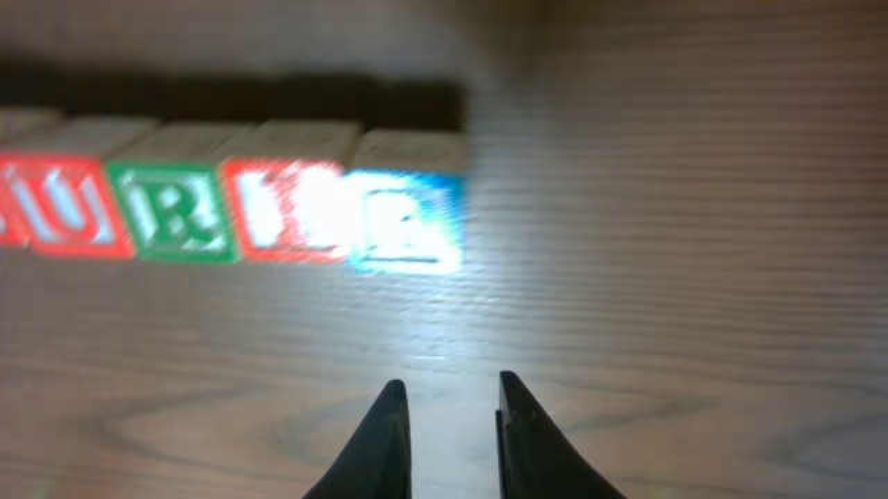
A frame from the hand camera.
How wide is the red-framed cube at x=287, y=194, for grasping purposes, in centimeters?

It measures about 3.2 centimeters.

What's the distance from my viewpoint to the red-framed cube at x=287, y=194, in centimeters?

11.3 centimeters or so.

